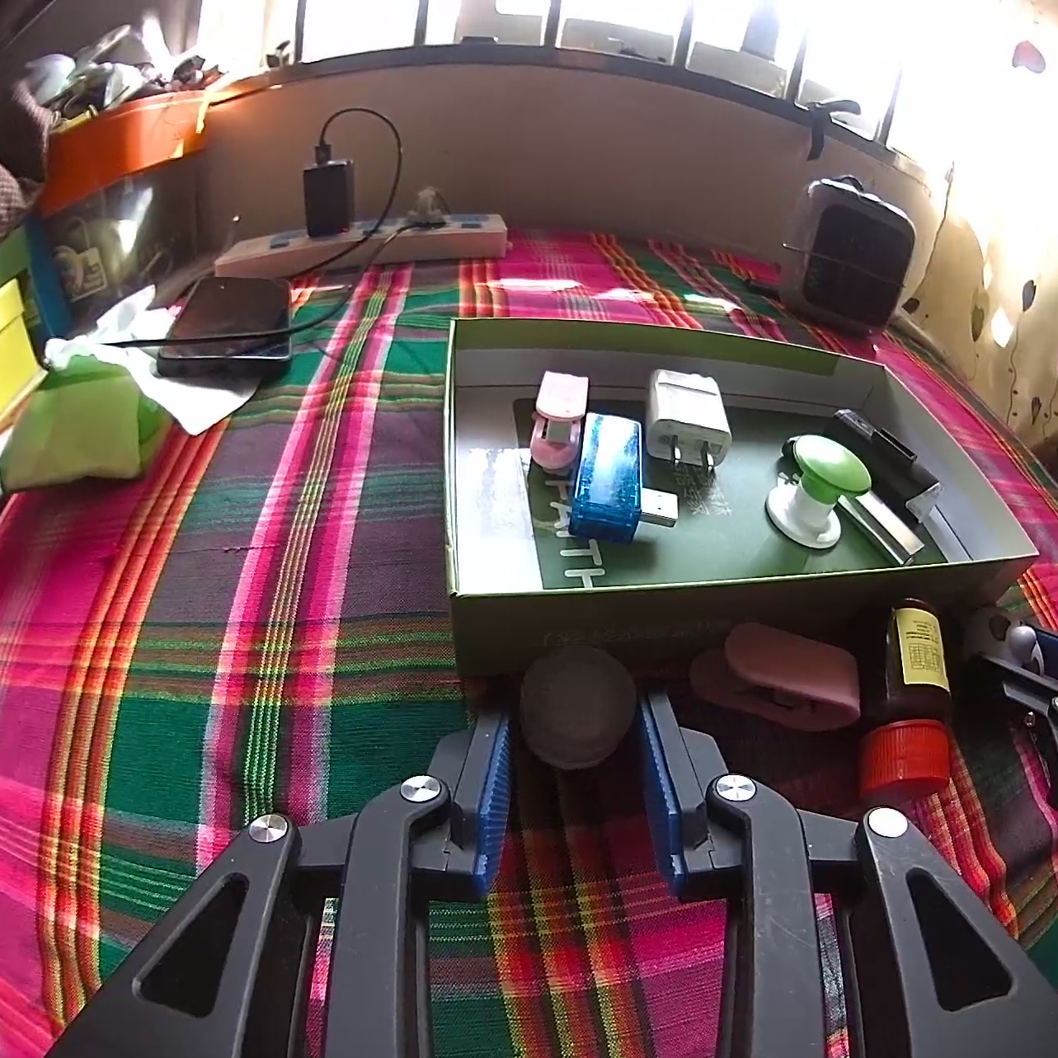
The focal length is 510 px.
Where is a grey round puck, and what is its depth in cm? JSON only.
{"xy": [577, 726], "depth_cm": 11.3}
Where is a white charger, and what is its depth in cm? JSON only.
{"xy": [688, 413], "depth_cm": 19.4}
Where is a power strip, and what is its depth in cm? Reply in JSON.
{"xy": [367, 244], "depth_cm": 33.1}
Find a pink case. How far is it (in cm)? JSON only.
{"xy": [787, 673], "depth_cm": 12.0}
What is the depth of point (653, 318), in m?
0.309
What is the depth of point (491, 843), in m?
0.074
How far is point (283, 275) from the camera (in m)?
0.321
